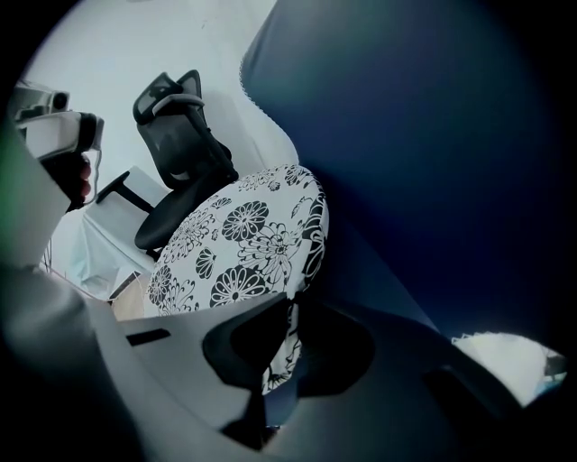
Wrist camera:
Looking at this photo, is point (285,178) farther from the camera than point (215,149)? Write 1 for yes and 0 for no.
0
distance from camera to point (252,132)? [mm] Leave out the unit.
525
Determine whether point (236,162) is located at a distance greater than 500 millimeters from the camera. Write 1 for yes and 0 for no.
1
